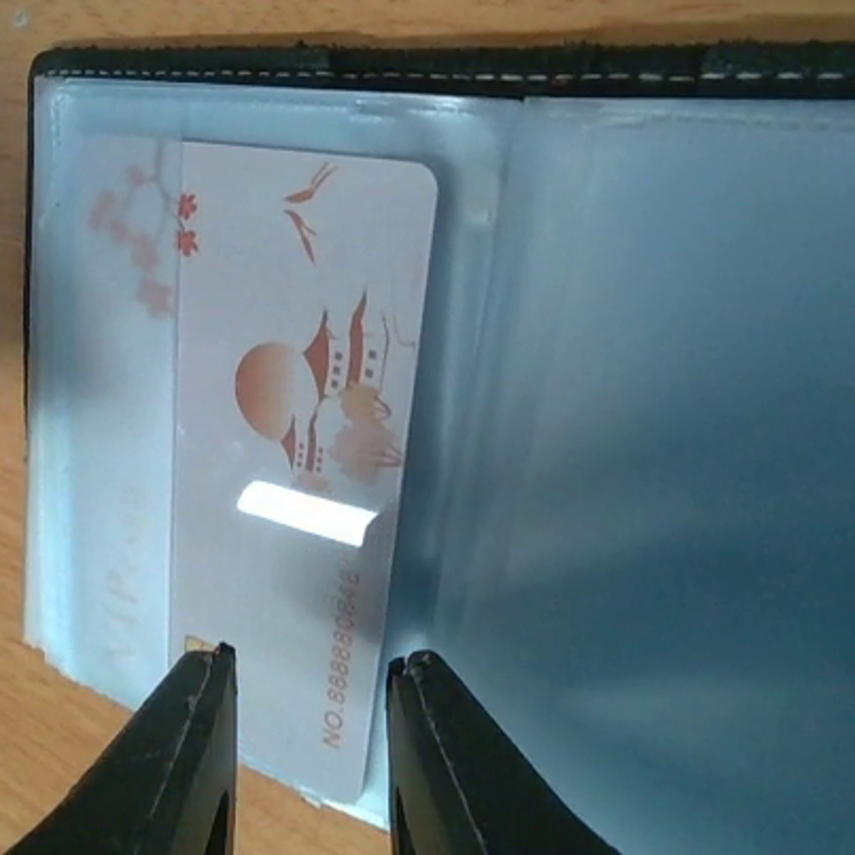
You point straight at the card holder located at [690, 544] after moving 37 millimeters to the right and 24 millimeters up.
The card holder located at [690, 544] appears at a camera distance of 81 millimeters.
